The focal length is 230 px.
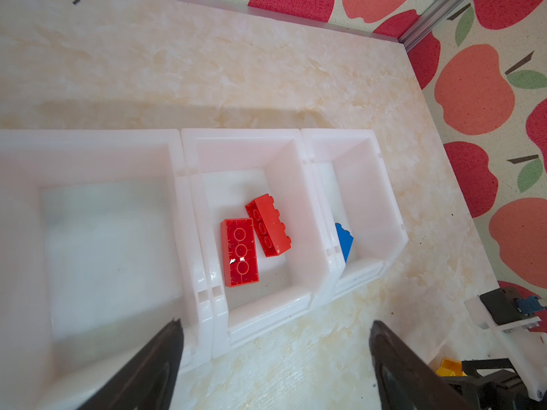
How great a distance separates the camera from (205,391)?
0.224 meters

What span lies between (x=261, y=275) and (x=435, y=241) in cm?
36.6

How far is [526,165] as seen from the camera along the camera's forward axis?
1.553 ft

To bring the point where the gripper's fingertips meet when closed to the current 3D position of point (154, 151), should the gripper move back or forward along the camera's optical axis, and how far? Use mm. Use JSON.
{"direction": "forward", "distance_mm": 93}

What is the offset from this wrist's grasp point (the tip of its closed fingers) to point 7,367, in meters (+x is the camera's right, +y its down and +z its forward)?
(-0.146, 0.034, 0.034)

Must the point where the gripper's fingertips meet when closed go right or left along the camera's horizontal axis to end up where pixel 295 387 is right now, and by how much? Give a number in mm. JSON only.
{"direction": "right", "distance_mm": 25}

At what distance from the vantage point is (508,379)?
239 millimetres

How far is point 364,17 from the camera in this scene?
0.500 meters

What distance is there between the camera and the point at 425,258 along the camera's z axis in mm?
412

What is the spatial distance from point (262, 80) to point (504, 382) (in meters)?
0.439

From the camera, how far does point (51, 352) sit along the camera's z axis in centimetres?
18.0

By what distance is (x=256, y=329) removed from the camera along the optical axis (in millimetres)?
218

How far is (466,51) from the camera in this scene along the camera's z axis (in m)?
0.517

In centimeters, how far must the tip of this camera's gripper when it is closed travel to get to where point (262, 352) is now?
18.9

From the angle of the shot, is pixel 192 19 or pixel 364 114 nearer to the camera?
pixel 192 19

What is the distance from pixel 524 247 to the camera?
1.652 ft

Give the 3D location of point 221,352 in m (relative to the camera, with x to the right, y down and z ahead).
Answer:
(-0.045, 0.121, 0.204)

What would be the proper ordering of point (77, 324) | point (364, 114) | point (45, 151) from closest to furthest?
point (45, 151)
point (77, 324)
point (364, 114)

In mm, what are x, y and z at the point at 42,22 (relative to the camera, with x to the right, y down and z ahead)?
(-234, -173, 232)

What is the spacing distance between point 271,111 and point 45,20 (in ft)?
0.839

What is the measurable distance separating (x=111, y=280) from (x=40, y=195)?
9.0cm

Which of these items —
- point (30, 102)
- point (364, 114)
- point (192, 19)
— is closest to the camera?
point (30, 102)

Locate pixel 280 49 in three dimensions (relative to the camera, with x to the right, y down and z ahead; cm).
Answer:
(1.2, -23.8, 37.1)

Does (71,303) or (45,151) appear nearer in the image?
(45,151)

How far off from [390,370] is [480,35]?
709 mm

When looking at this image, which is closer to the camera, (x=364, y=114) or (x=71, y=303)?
(x=71, y=303)

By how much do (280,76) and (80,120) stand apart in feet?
0.868
